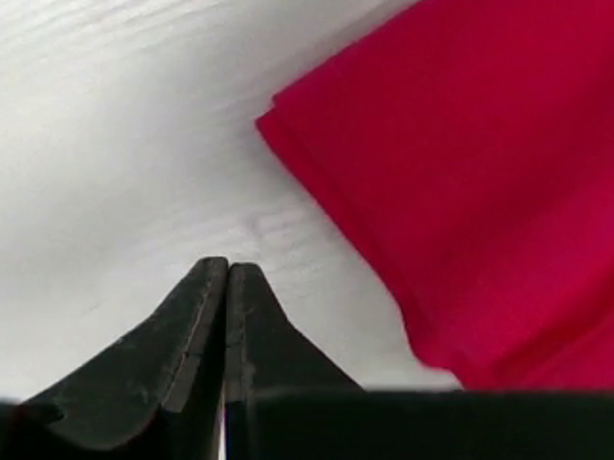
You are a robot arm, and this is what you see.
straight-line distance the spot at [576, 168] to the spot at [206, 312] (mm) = 96
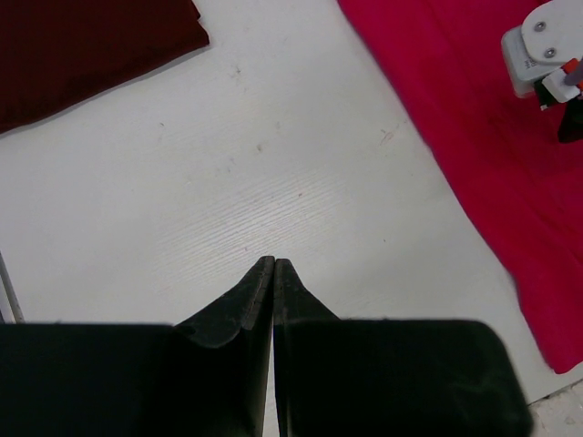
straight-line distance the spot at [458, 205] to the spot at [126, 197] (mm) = 330
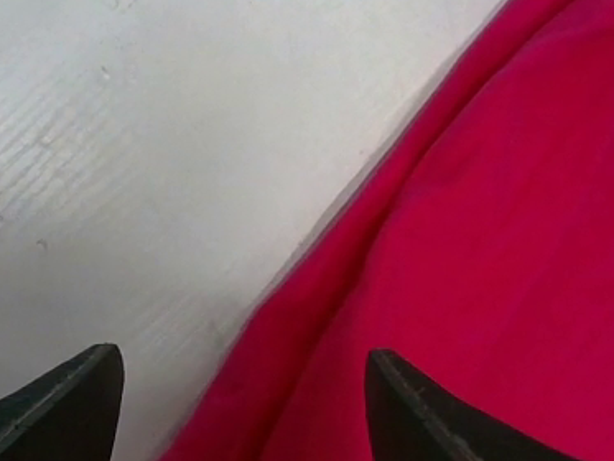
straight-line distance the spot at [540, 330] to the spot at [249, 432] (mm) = 110
